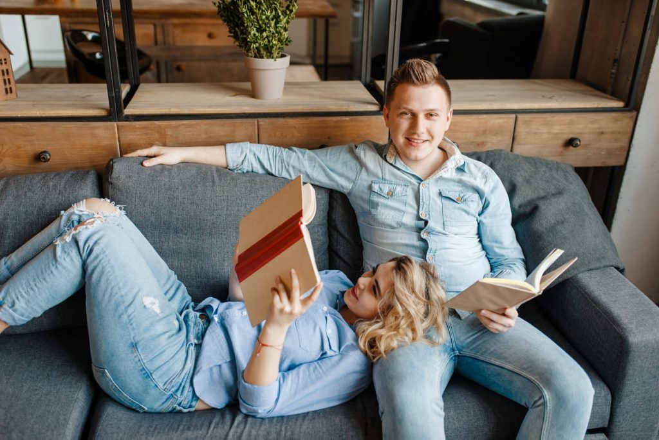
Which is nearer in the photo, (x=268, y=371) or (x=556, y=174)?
(x=268, y=371)

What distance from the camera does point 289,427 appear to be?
151 cm

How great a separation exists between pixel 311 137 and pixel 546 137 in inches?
36.0

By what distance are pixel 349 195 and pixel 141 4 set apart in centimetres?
262

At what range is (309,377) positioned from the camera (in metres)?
1.55

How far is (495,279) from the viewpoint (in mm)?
1395

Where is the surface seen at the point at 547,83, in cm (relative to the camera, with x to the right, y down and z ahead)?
(94, -59, 261)

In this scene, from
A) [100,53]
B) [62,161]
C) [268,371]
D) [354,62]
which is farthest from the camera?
[354,62]

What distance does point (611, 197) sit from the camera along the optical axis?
2.51 meters

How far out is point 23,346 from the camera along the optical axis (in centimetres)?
175

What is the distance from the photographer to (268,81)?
2193mm

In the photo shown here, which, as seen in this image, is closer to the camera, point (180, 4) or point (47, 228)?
point (47, 228)

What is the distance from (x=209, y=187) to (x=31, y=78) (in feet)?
13.9

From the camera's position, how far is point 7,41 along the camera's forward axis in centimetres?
545

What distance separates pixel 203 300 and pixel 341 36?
16.2 ft

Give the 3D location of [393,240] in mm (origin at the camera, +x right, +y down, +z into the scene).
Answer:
(201, 64, 1898)

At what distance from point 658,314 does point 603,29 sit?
4.33ft

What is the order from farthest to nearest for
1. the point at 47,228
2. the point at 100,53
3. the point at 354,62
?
the point at 354,62
the point at 100,53
the point at 47,228

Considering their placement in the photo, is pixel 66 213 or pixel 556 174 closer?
pixel 66 213

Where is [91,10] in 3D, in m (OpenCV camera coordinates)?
(-1.41, -1.24, 3.58)

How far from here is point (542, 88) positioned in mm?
2520

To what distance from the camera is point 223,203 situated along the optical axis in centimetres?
193

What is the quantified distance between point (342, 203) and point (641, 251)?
142 centimetres
